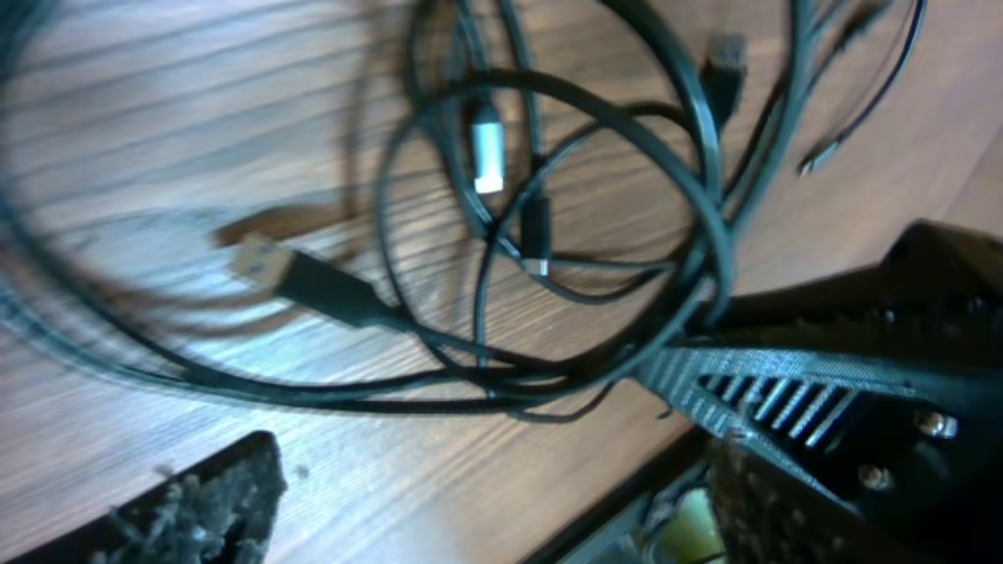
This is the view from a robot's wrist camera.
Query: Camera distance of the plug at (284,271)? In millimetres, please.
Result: Somewhere near 140 millimetres.
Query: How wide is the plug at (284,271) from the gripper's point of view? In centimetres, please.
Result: Around 1.4 centimetres across.
